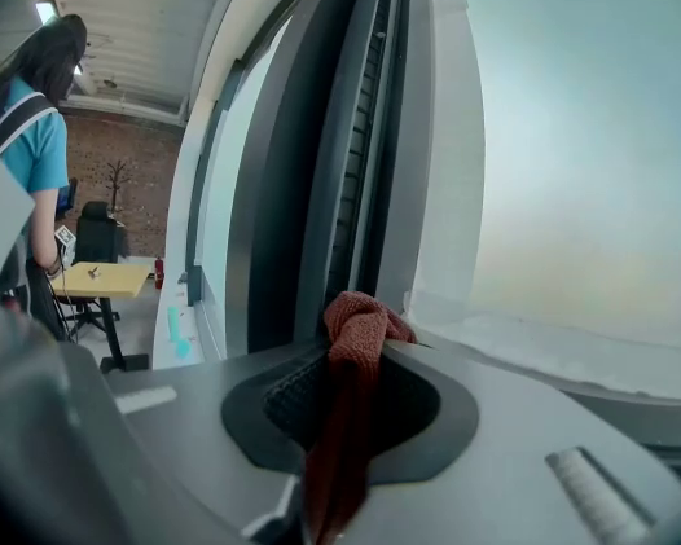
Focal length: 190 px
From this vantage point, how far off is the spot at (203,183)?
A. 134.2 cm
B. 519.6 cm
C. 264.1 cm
A. 134.2 cm
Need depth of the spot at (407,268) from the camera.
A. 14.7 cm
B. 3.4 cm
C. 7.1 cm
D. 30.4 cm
A. 14.7 cm
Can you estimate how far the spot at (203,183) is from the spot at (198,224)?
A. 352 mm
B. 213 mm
A. 352 mm
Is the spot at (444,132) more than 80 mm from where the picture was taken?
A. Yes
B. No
A. Yes
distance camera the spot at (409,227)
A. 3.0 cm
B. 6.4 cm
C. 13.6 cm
C. 13.6 cm
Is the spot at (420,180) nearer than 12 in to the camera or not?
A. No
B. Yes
B. Yes
